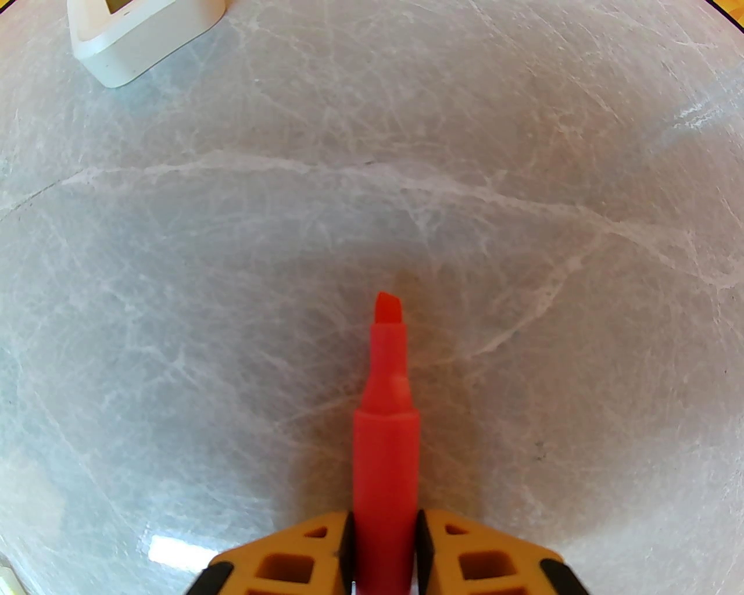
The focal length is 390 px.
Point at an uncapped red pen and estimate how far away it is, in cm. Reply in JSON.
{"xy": [386, 430], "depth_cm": 8.0}
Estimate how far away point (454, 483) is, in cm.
9.4
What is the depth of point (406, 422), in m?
0.081
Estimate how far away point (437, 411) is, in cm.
9.4
